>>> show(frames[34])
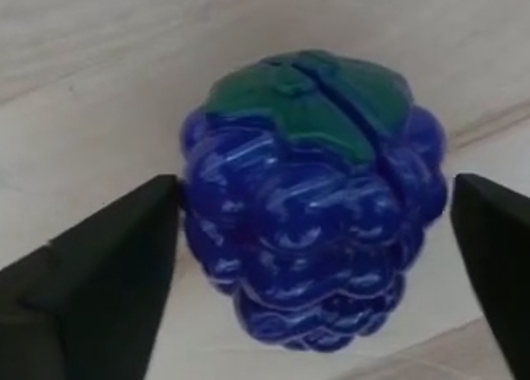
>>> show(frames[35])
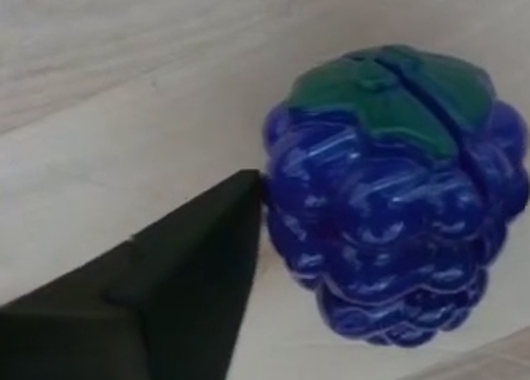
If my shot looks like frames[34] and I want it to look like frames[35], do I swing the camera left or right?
left
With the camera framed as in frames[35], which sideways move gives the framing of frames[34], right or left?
right
